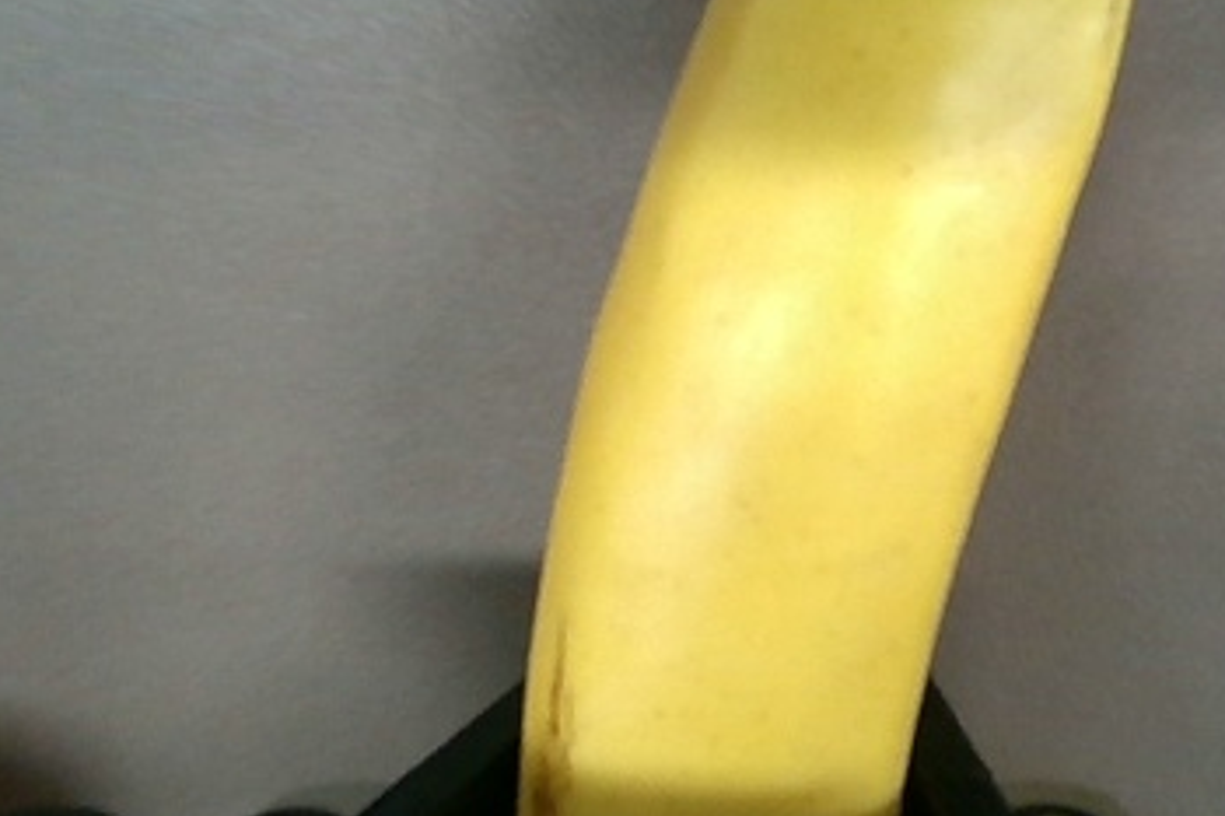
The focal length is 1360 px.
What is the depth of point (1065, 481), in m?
0.161
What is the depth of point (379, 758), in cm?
17.2
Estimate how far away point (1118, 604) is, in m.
0.165
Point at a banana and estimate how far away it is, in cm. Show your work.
Location: (890, 99)
Edge pixels: (597, 331), (999, 425)
Size in pixels = √((999 - 597)² + (425 - 331)²) = 413 px
Physical size ≈ 3.8 cm
Distance from the camera = focal length · physical size / size in pixels = 1360 · 3.8 / 413 = 12.5 cm
